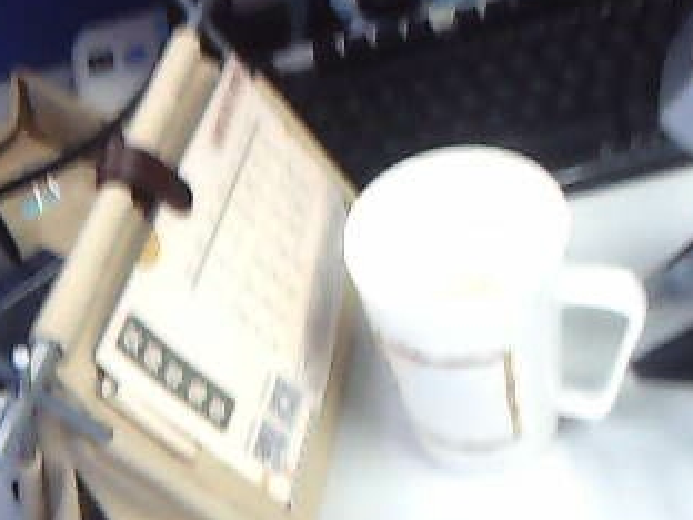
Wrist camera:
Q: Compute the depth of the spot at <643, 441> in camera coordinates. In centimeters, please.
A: Estimated at 43.7 centimeters.
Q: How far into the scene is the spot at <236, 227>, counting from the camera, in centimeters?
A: Around 43.1 centimeters.
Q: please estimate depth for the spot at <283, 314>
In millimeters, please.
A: 444 millimeters.
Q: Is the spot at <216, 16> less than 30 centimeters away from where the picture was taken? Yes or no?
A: no
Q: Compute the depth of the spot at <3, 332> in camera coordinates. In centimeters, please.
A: I'd estimate 49.6 centimeters.
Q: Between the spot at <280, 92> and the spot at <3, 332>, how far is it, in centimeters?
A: I'd say 20.5 centimeters.
